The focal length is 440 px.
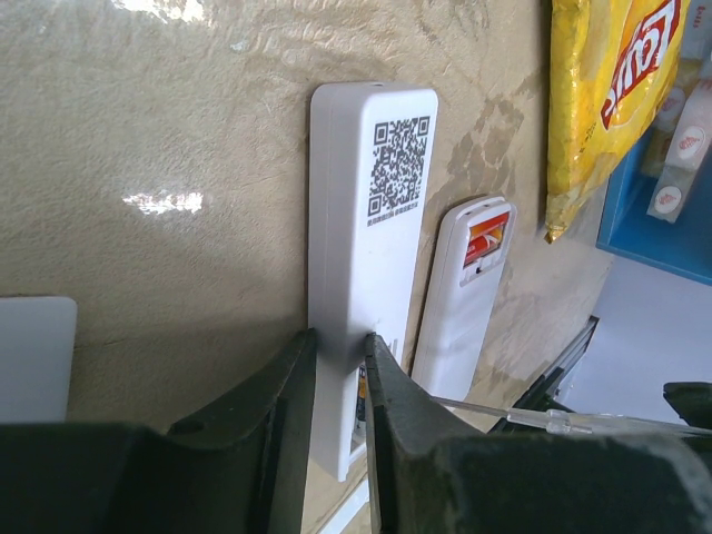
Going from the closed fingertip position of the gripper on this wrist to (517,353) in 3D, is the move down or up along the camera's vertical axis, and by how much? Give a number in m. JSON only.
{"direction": "down", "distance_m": 0.057}

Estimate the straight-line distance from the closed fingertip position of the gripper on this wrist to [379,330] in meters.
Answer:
0.015

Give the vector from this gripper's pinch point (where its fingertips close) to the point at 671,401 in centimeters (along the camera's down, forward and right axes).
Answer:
(2.1, 0.1, 11.6)

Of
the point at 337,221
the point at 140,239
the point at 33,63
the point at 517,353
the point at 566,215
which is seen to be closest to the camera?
the point at 33,63

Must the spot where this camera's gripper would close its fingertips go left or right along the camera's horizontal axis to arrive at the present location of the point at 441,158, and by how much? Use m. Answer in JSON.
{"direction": "right", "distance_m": 0.040}

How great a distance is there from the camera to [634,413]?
2.556 ft

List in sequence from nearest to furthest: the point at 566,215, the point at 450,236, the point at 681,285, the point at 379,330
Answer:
the point at 379,330 < the point at 450,236 < the point at 566,215 < the point at 681,285

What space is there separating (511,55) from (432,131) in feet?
0.304

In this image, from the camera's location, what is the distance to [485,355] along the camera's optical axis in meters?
0.338

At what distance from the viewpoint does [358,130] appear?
106 mm

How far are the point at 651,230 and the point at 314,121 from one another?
0.515 meters

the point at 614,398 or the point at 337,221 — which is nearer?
the point at 337,221

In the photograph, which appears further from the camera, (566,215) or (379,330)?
(566,215)

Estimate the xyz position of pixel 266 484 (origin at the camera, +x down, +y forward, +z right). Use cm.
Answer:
(3.8, 7.6, -1.7)

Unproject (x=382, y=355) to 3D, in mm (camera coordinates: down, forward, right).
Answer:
(24, 121, 5)

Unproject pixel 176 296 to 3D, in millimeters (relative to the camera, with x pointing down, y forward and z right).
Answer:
(6, 108, -47)

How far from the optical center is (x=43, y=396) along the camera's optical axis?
0.086 metres

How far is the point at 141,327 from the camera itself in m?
0.104

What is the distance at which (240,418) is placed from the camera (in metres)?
0.077

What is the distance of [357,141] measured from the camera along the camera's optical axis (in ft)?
0.352

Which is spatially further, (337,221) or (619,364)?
(619,364)

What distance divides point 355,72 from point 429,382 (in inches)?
6.39

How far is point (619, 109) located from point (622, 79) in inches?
0.72

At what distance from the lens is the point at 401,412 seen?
8.3cm

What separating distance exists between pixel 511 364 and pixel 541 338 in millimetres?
89

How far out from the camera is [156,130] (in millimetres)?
89
